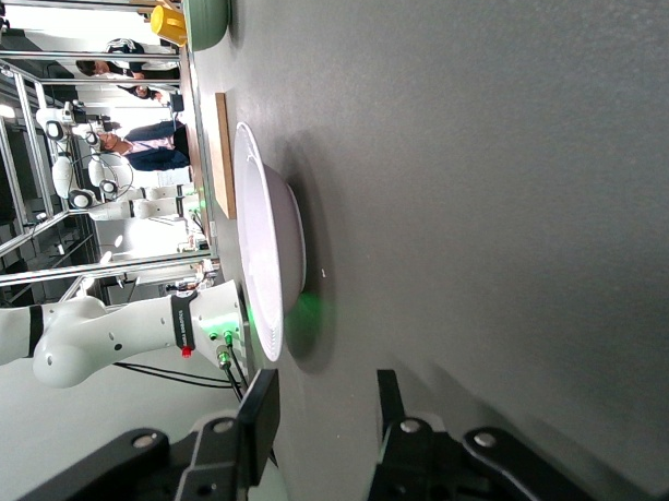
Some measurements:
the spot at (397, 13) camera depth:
16.9 cm
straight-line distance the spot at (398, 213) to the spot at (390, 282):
3.7 cm
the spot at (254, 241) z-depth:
46.6 cm
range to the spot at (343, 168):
24.9 cm
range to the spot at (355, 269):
25.3 cm
